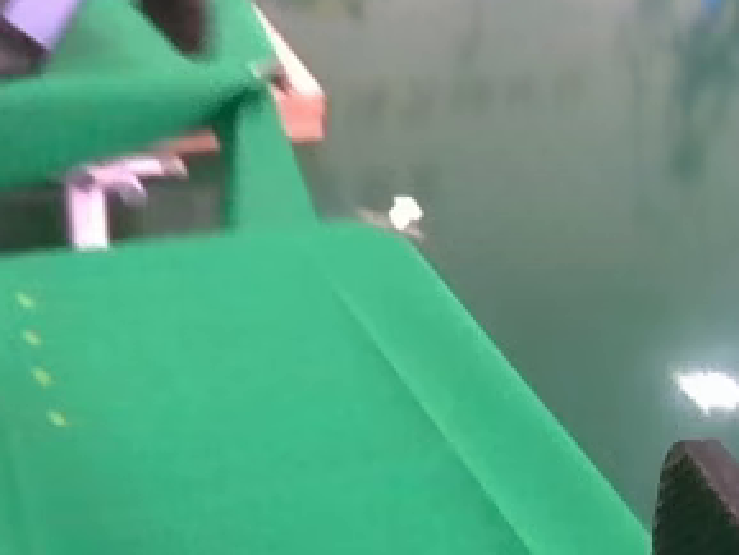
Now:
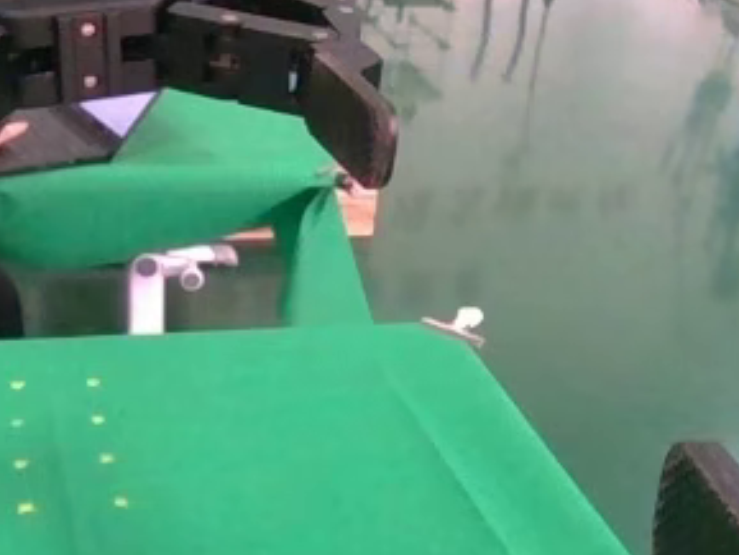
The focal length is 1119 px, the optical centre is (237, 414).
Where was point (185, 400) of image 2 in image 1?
[122, 313]
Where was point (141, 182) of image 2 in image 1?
[66, 93]
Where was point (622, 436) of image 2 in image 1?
[580, 324]
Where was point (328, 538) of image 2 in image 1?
[270, 442]
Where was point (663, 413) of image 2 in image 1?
[621, 298]
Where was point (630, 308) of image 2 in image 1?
[586, 194]
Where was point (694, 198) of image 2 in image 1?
[647, 78]
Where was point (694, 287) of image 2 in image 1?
[649, 169]
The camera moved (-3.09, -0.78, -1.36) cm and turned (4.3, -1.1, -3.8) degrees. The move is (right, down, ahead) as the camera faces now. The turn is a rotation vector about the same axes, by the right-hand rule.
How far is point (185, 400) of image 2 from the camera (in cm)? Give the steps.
In image 1: (122, 313)
Lens distortion: small
Corrected for the turn = (122, 313) rotated by (-4.3, 1.1, 3.8) degrees = (148, 391)
Shift in x = 148 - 185 = -37 px
Pixels from centre = 148 - 237 = -89 px
Depth = (focal length × move right - pixels from centre × move ahead) / shift = (1119 × (-3.09) - (-89) × (-1.36)) / (-37) = (-3457.71 - 121.04) / (-37) = -3578.75 / (-37) = 96.7 cm
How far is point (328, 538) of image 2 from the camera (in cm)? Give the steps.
In image 1: (270, 442)
Lens distortion: small
Corrected for the turn = (270, 442) rotated by (-4.3, 1.1, 3.8) degrees = (287, 529)
Shift in x = 287 - 328 = -41 px
Pixels from centre = 287 - 237 = 50 px
Depth = (focal length × move right - pixels from centre × move ahead) / shift = (1119 × (-3.09) - 50 × (-1.36)) / (-41) = (-3457.71 - (-68)) / (-41) = -3389.71 / (-41) = 82.7 cm
